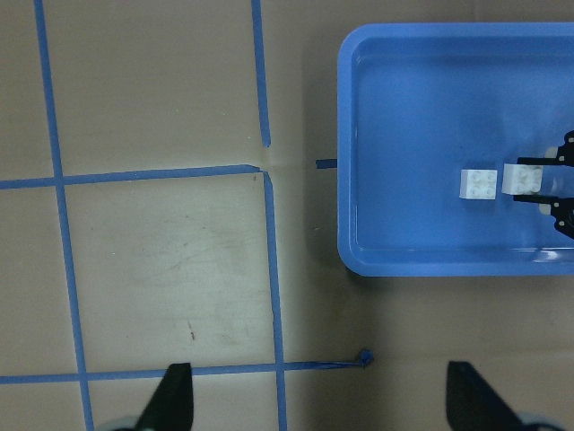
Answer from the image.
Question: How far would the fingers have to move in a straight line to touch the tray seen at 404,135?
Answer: The tray seen at 404,135 is 35.8 centimetres away.

